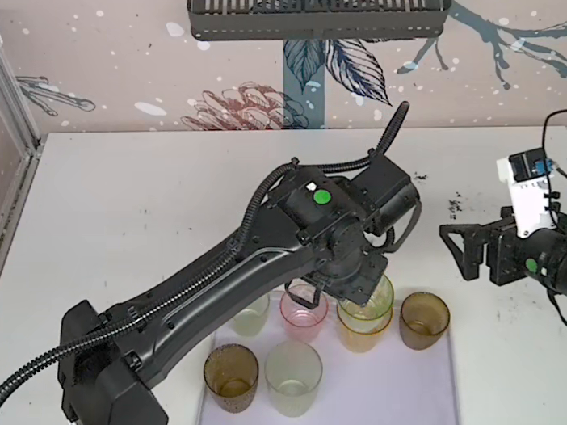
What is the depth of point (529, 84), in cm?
119.0
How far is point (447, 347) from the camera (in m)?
0.922
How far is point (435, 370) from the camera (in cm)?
90.3
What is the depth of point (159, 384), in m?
0.471
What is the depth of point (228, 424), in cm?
86.8
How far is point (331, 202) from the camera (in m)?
0.523
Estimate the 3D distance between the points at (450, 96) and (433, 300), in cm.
48.9
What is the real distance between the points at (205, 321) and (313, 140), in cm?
77.8
